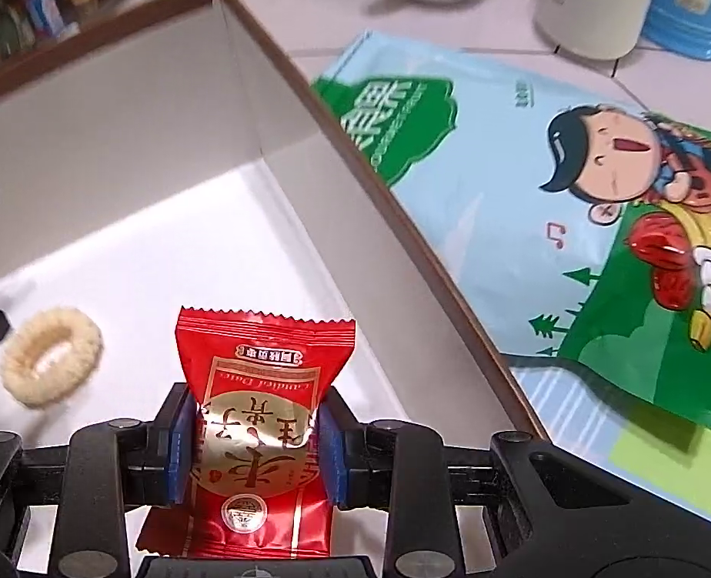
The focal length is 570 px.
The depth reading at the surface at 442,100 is 0.284m.
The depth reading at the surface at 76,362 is 0.237m.
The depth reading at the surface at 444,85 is 0.291m.
